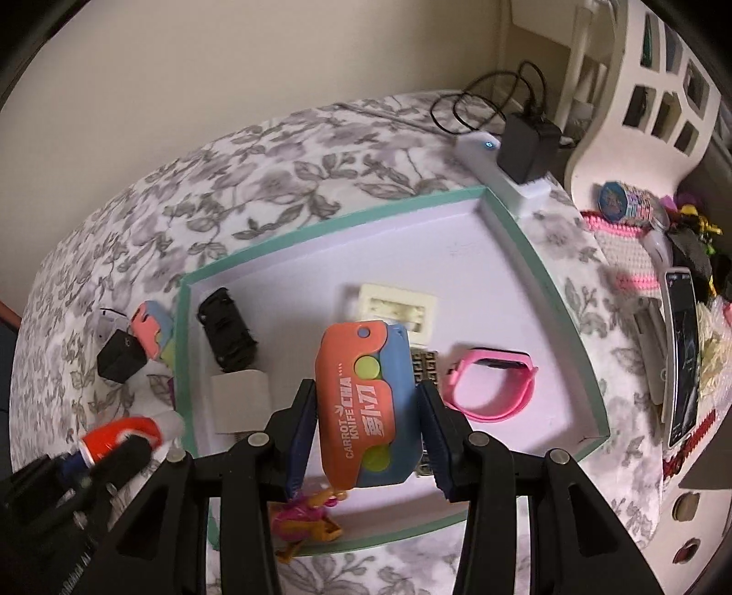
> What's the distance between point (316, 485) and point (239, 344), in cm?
Best guess: 11.1 centimeters.
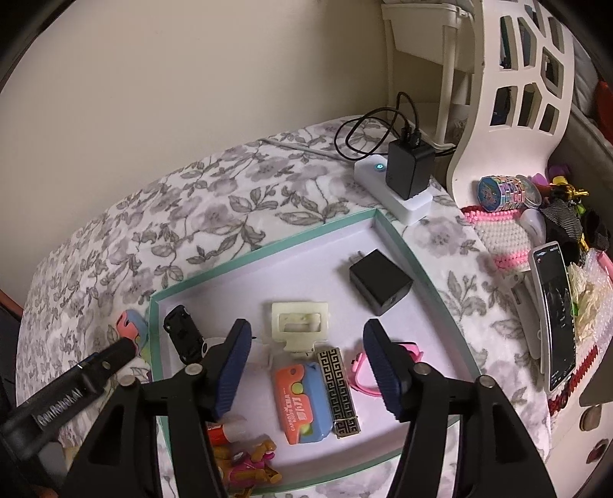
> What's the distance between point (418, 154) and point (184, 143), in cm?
Best guess: 44.8 centimeters.
